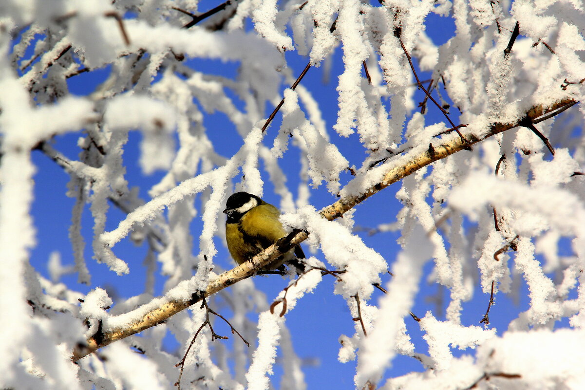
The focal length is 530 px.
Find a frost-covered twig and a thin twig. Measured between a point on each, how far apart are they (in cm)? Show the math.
Frost-covered twig: at (297, 237), depth ~ 49.0 cm
Thin twig: at (430, 96), depth ~ 46.2 cm
Gap in the image plane ~ 17.0 cm
Depth gap = 49.0 - 46.2 = 2.8 cm
Straight-line distance = sqrt(gap in the image plane**2 + depth gap**2) = sqrt(17.0**2 + 2.8**2) = 17.2 cm
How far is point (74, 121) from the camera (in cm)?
30.3
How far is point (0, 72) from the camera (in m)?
0.315
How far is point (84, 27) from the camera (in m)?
0.298
